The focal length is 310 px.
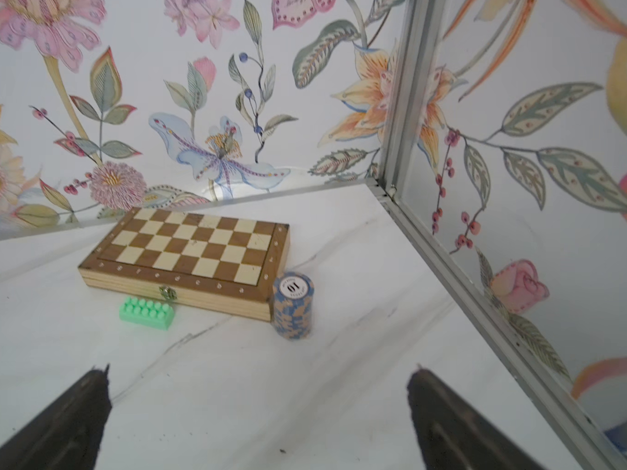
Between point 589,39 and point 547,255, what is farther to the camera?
point 547,255

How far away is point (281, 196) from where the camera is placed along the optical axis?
543mm

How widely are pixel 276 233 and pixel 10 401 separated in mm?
312

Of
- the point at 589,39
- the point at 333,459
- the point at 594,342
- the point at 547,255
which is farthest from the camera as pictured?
the point at 547,255

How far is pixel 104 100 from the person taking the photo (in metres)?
0.39

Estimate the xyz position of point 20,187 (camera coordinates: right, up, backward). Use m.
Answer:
(-0.465, 0.068, -0.407)

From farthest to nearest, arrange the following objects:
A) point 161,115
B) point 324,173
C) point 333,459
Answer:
point 324,173 > point 161,115 > point 333,459

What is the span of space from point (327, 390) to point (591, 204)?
0.27 m

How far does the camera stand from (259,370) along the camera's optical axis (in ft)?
0.98

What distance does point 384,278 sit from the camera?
0.39 m

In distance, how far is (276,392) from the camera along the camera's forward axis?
0.29 metres

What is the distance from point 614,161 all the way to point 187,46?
0.46 m

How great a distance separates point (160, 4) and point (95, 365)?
15.84 inches

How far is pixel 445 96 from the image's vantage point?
0.45 m

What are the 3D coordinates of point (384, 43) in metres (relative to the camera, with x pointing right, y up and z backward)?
(0.099, 0.260, -0.460)

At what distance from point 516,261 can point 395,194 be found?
0.22 meters

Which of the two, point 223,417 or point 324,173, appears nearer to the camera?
point 223,417

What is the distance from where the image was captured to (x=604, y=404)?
335mm

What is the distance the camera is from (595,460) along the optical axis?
30.2 cm

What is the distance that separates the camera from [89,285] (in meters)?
0.34

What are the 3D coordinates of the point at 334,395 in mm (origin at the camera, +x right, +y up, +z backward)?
(15, -131, -290)

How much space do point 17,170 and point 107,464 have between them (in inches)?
16.69

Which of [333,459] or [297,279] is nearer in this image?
[333,459]
